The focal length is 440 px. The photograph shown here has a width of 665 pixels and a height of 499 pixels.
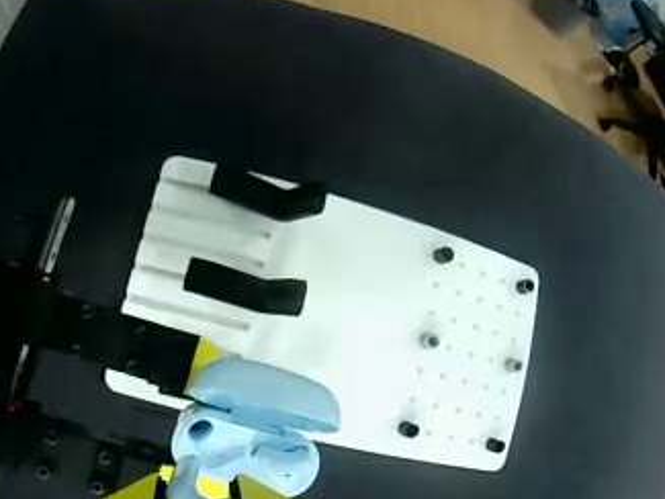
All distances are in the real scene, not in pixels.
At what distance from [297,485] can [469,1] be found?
6.020 ft

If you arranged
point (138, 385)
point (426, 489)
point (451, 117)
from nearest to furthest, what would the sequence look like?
1. point (138, 385)
2. point (426, 489)
3. point (451, 117)

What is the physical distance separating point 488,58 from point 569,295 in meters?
1.351

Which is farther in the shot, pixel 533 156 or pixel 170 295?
pixel 533 156

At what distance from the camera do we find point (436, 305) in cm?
29.7

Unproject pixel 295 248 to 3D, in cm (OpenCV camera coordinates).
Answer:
(-2.3, -0.1, 27.8)

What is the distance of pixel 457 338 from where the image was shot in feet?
0.974

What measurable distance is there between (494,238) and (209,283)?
22.1 centimetres

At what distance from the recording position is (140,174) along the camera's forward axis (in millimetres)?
266

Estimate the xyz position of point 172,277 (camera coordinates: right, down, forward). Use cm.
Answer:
(-9.7, 1.6, 25.3)

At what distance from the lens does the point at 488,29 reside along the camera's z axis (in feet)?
4.781

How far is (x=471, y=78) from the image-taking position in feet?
1.199

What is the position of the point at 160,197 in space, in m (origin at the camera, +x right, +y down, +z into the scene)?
(-0.108, -0.036, 0.262)

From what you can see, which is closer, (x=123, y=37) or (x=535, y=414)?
(x=123, y=37)

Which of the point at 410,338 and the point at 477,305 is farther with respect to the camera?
the point at 477,305

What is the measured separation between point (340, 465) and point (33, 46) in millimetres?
400

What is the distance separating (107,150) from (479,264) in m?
0.277

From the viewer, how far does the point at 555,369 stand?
324 mm

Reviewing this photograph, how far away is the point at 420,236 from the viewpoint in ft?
1.002

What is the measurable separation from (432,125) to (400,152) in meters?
0.044

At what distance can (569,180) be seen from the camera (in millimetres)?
373

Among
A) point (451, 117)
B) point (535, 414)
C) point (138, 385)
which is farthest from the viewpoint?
point (451, 117)

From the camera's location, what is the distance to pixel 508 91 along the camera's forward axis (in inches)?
14.82
